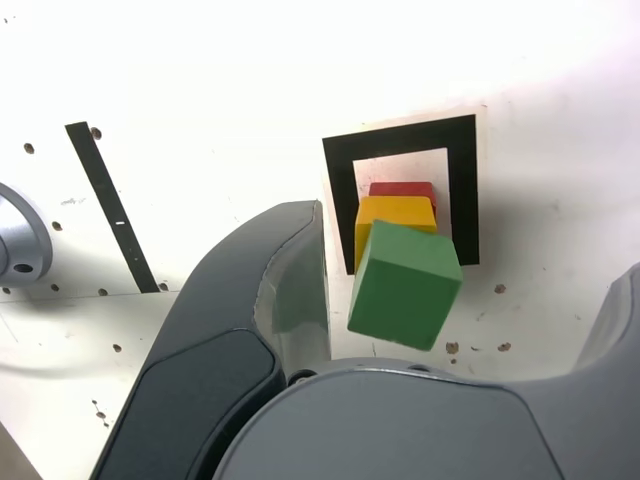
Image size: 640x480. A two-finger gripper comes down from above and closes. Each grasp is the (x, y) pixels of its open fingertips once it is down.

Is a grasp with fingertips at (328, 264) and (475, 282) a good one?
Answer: Yes

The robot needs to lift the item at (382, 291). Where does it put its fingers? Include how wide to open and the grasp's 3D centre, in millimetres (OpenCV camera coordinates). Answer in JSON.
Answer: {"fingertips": [[336, 267], [468, 277]], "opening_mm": 66, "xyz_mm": [43, 16, 198]}

